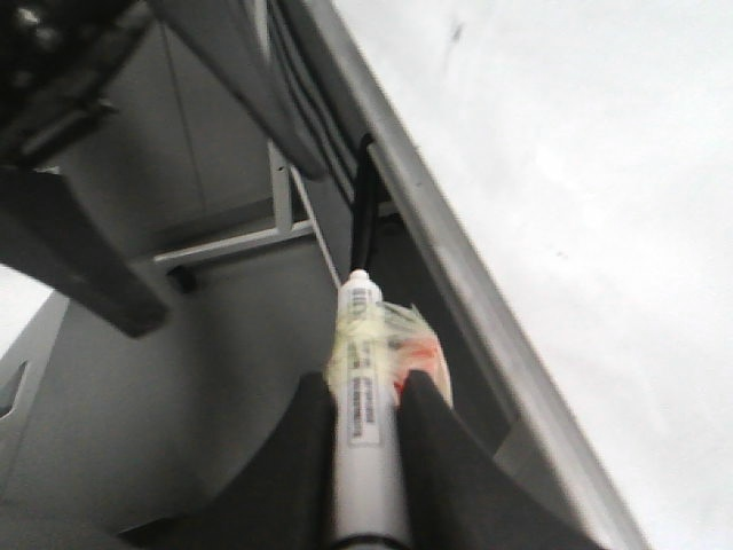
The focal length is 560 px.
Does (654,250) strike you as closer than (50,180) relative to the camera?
No

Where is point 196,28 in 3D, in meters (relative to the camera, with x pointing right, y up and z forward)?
(-0.047, 0.063, 0.151)

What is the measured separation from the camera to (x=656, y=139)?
0.246 m

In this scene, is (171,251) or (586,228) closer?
(586,228)

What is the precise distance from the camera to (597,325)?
0.800ft

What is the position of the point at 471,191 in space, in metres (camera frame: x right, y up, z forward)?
(0.055, 0.039, 0.306)

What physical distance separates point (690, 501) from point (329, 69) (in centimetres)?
36.9

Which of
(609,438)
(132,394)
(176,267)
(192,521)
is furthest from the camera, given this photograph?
(176,267)

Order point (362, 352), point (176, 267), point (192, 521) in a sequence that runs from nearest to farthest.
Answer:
1. point (192, 521)
2. point (362, 352)
3. point (176, 267)

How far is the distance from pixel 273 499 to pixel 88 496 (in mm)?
1188

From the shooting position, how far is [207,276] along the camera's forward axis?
4.562 ft

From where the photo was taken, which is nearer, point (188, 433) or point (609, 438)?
point (609, 438)

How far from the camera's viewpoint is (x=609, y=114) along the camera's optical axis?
0.863 ft

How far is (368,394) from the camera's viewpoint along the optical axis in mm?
102

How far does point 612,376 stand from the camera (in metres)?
0.235

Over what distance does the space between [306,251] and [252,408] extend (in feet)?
1.413

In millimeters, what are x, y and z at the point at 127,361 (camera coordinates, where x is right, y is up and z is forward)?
(-537, -217, 1246)

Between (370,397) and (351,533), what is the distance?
0.026 metres

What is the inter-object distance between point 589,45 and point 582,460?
0.195 metres

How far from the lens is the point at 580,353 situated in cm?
24.6

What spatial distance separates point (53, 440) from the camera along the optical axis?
113.2 cm

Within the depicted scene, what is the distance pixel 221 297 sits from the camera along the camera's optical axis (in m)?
1.353

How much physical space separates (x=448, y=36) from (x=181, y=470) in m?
1.021
